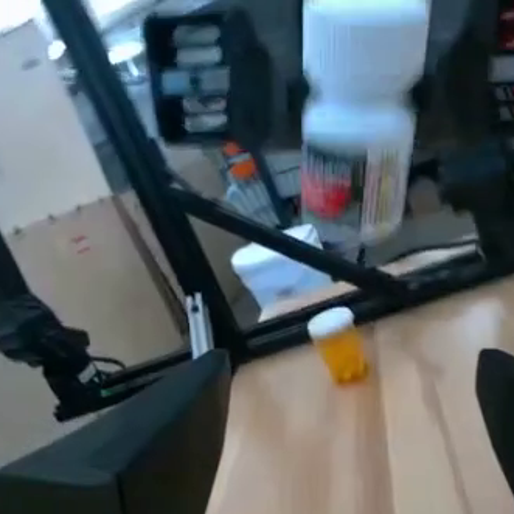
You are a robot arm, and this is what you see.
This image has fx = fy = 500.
Query: how far left or right do the fingers have to go to be in line with the white bottle seen at 365,36
Result: Right by 0.008 meters
Query: Along the approach direction, how far is the white bottle seen at 365,36 past the fingertips?
Result: 0.070 meters
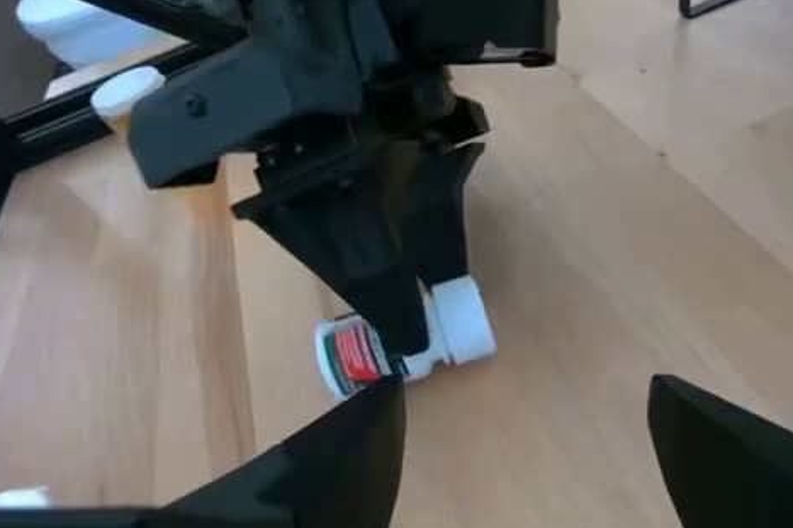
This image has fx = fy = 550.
Query: how far left or right do the fingers have to go to be in line with the bottle seen at 355,359
Result: Left by 0.057 meters
Query: Along the approach direction, how far is the bottle seen at 355,359 past the fingertips?
Result: 0.099 meters
